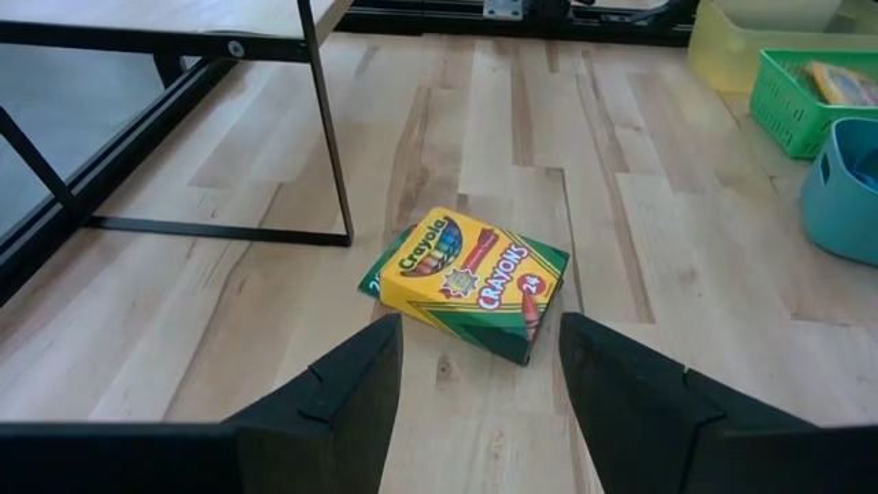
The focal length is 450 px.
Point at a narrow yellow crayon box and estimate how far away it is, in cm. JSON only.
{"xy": [471, 276], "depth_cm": 26.5}
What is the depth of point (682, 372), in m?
0.074
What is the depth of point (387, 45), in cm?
54.8
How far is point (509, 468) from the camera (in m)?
0.214
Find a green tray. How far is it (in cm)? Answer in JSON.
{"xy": [790, 110], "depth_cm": 38.5}
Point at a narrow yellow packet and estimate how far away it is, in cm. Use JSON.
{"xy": [848, 89], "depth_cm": 38.6}
